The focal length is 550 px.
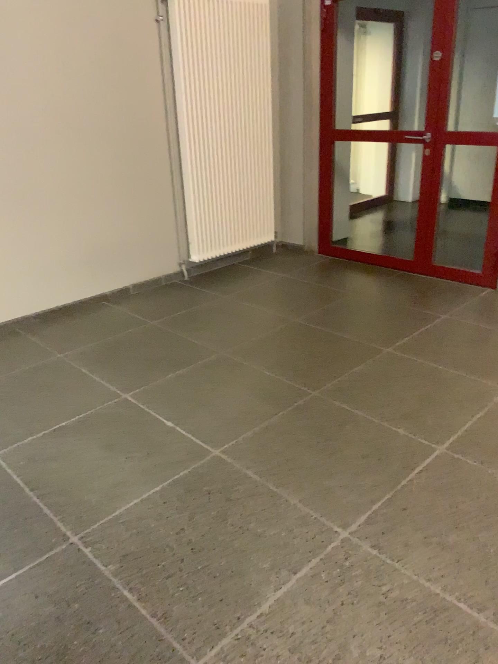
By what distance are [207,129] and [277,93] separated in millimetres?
787

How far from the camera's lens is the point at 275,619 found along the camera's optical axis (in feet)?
5.36

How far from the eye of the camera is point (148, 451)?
243 cm

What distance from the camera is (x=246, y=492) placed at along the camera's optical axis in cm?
215

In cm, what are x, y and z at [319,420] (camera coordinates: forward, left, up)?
(260, -34, -45)

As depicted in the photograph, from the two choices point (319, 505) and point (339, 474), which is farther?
point (339, 474)

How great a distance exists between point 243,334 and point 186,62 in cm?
215

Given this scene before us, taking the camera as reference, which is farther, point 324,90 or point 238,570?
point 324,90

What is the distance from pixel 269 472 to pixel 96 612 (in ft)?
2.79

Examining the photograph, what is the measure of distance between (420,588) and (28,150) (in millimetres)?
3322

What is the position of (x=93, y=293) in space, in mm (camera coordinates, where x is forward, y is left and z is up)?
(4184, 1175, 240)

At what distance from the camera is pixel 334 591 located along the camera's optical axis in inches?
67.4

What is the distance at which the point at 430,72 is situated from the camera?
393 cm

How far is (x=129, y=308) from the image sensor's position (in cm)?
404

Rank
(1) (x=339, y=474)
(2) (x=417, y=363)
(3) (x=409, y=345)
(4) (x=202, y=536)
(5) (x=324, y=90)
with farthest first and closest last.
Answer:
(5) (x=324, y=90), (3) (x=409, y=345), (2) (x=417, y=363), (1) (x=339, y=474), (4) (x=202, y=536)

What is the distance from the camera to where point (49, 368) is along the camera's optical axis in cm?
319

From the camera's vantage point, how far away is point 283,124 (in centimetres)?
484

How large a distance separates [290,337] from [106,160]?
1872mm

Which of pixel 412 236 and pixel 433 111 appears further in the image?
pixel 412 236

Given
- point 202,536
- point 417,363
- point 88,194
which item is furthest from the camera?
point 88,194

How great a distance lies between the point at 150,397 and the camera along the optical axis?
2.86 meters

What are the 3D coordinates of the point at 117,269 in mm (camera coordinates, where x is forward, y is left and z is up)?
(4273, 1018, 427)

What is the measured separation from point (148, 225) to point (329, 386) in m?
2.22
